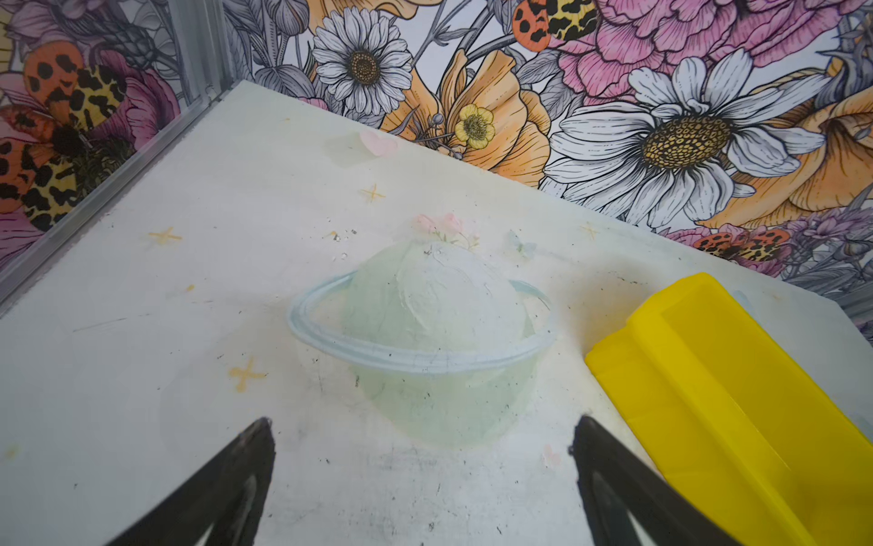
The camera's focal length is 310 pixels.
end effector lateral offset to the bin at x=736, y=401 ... 35.6 cm right
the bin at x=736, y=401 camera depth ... 34.8 cm
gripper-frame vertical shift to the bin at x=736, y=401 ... 19.8 cm down
